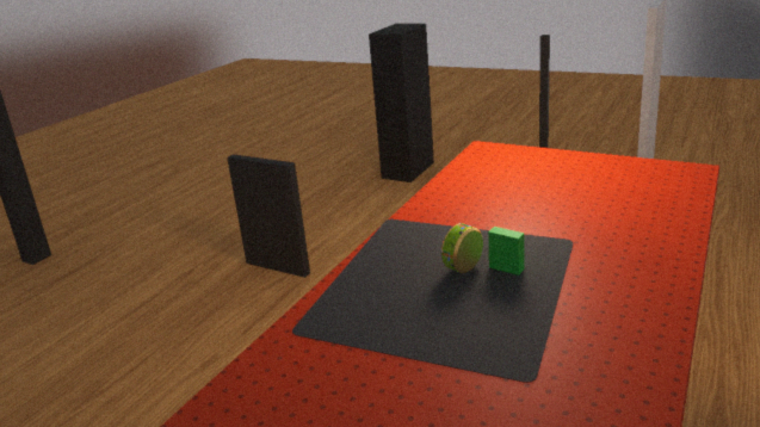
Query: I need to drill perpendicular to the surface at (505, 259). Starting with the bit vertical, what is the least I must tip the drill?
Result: about 90°
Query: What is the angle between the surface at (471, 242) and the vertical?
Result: about 0°
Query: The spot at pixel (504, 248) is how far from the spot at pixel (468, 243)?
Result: about 2.5in
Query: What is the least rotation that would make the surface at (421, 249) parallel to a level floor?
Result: about 0°
